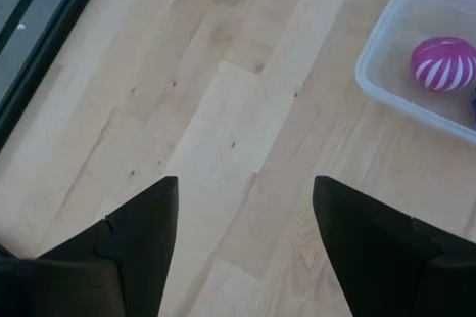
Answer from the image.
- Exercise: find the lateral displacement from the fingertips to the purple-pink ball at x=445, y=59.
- About 18.4 centimetres right, I think.
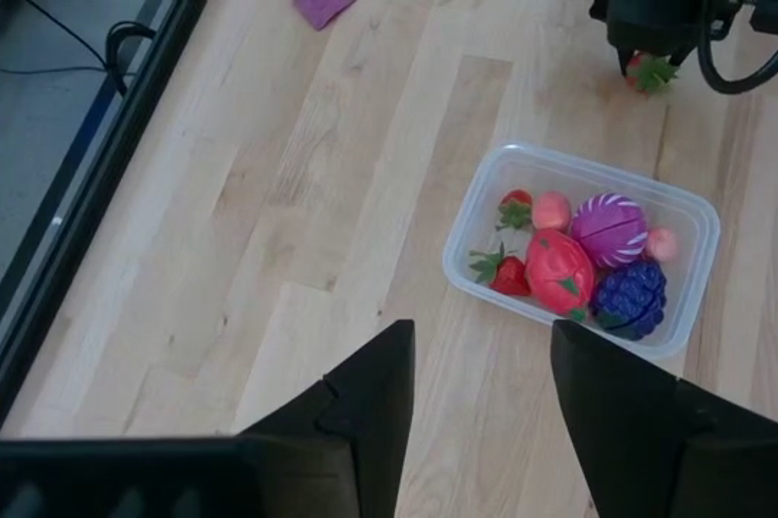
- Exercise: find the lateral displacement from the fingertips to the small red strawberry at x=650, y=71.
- About 16.0 centimetres right, I think.
